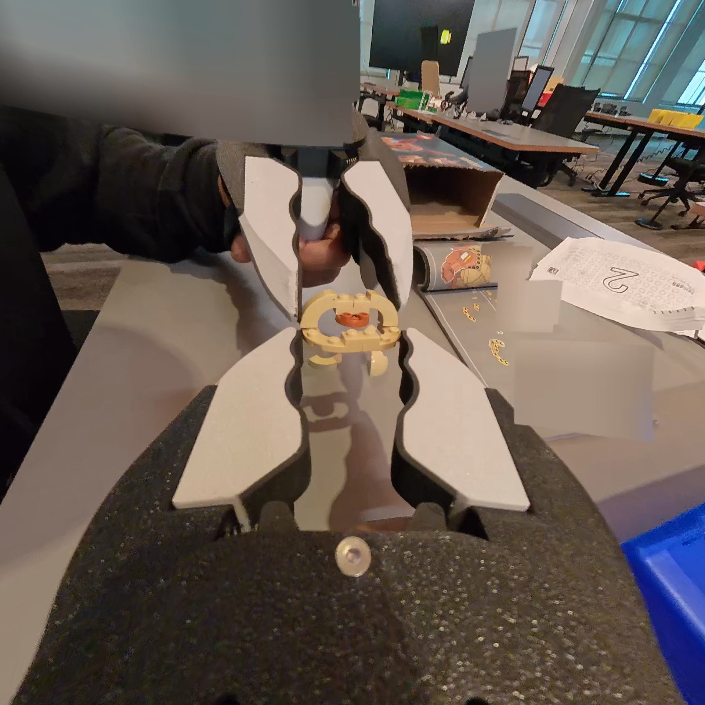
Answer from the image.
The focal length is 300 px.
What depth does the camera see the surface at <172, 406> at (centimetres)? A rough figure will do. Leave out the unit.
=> 21
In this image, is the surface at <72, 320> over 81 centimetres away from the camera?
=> No
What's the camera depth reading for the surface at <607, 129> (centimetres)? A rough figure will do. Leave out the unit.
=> 445
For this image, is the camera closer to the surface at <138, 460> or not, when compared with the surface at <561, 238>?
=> Yes
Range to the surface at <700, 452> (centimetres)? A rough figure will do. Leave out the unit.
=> 21
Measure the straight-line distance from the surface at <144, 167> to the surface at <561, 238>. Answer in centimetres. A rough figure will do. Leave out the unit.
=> 56
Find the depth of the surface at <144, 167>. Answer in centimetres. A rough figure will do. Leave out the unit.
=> 26
